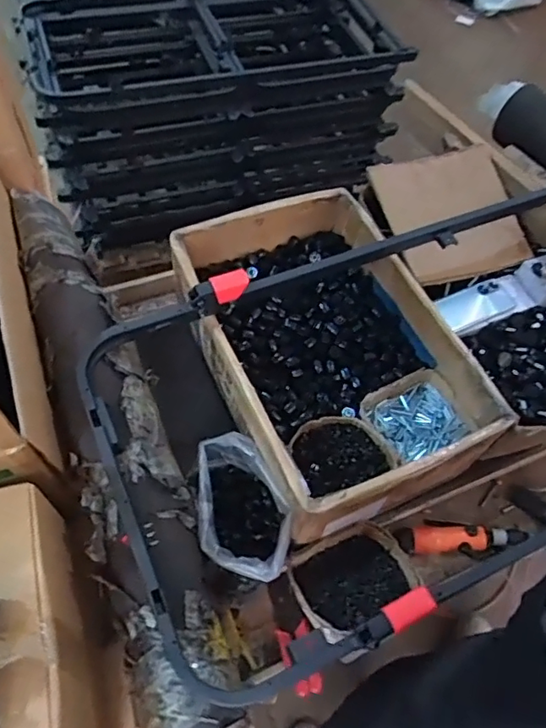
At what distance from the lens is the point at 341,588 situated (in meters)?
0.79

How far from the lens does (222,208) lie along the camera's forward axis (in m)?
1.79

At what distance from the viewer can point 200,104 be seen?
5.045ft

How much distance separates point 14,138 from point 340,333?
642 millimetres

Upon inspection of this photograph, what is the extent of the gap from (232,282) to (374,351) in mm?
309

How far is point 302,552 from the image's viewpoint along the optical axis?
82.3 centimetres

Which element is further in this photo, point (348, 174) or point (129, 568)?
point (348, 174)

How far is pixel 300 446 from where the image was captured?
0.86 metres

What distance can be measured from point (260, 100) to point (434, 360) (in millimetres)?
1026

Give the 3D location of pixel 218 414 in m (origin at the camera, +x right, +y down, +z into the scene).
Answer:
(-0.099, 0.092, 1.018)

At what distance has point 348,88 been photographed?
1.59 meters

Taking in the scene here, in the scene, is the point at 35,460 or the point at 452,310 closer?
the point at 35,460

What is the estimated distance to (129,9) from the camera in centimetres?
178.8

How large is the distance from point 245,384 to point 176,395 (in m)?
0.25

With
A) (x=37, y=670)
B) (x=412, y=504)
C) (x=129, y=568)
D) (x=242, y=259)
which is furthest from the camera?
(x=242, y=259)

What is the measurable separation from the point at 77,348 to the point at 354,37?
5.419ft

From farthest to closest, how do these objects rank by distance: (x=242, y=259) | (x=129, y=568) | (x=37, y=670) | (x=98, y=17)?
(x=98, y=17), (x=242, y=259), (x=129, y=568), (x=37, y=670)

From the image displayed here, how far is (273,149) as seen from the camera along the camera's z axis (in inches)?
68.88

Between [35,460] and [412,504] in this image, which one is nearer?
[35,460]

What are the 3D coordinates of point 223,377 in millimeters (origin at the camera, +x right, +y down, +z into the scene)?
(-75, 21, 850)

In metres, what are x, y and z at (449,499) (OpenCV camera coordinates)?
(0.299, 0.230, 0.945)

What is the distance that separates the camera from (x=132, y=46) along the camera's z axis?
1.87 meters

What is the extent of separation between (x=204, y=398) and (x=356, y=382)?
10.74 inches
